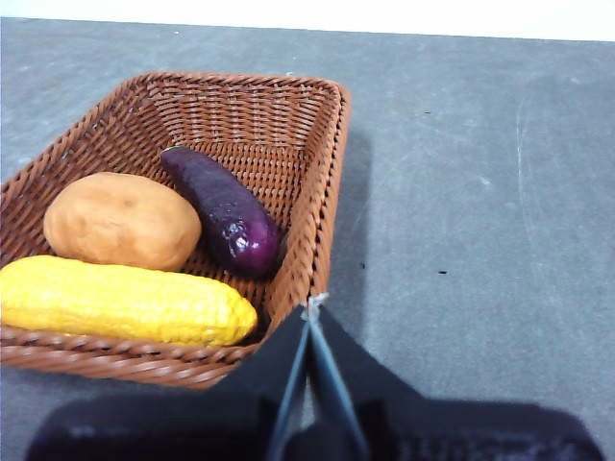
1. Can you tell me which is farther away, the wicker basket or the potato at <110, 218>?
A: the wicker basket B: the potato
A
2. How far are the yellow corn at <54, 293> and the wicker basket at <276, 130> from each other?
A: 23 centimeters B: 42 centimeters
A
3. Of the two, the yellow corn and the eggplant, which one is farther back?
A: the yellow corn B: the eggplant
B
4. Could you tell me the width of the eggplant? Round it.
4 centimeters
5. Longest visible extent of the potato at <110, 218>?
A: 17 centimeters B: 8 centimeters
B
